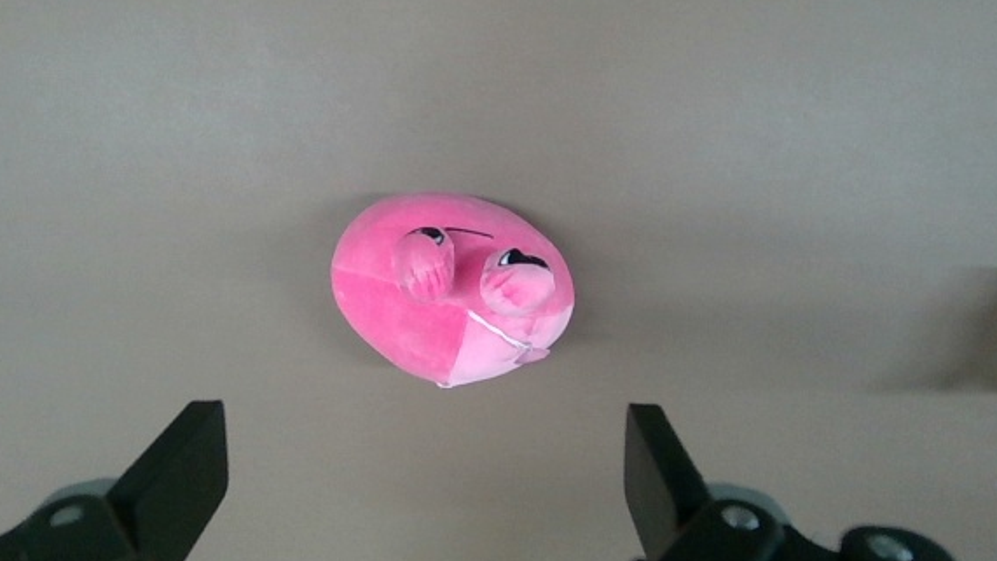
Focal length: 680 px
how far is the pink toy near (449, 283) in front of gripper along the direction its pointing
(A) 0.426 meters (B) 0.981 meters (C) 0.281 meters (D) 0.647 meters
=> C
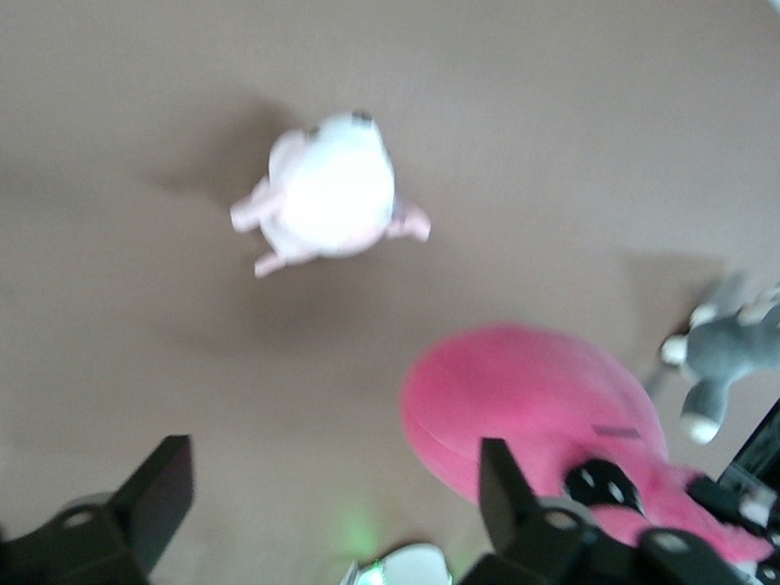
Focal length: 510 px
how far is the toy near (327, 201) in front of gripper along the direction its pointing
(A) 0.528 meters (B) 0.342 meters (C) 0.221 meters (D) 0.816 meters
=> C
